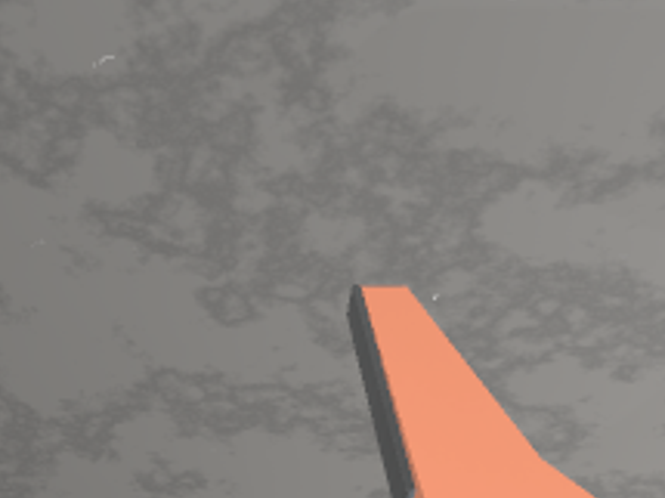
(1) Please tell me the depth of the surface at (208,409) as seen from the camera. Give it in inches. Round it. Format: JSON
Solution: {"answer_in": 13}
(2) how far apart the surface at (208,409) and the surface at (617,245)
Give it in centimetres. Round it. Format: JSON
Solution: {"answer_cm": 16}
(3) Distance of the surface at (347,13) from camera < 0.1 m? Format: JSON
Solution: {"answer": false}
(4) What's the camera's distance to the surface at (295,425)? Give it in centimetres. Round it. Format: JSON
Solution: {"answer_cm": 35}
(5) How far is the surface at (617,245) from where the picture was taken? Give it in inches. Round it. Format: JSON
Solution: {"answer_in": 11}
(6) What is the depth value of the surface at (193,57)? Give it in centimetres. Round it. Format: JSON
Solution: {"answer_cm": 21}
